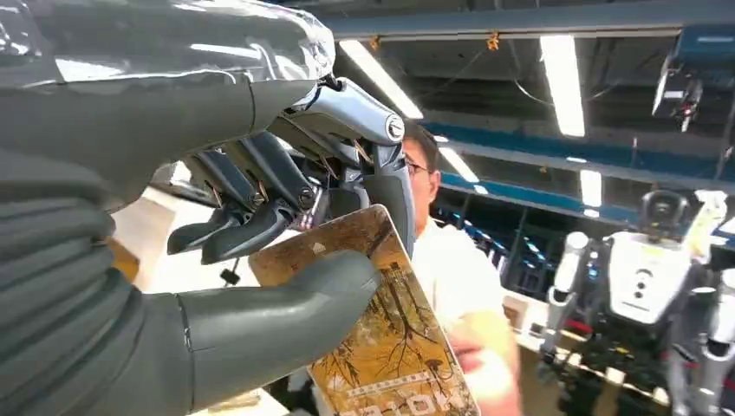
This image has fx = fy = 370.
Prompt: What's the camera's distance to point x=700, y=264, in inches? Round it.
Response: approx. 56 in

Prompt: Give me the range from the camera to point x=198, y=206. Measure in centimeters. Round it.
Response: approx. 46 cm

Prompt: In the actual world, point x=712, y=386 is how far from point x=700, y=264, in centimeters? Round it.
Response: approx. 45 cm

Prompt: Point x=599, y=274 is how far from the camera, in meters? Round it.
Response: approx. 1.55 m

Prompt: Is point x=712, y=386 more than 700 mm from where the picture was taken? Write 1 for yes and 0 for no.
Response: 1

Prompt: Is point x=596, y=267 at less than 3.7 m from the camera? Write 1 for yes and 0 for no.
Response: 1

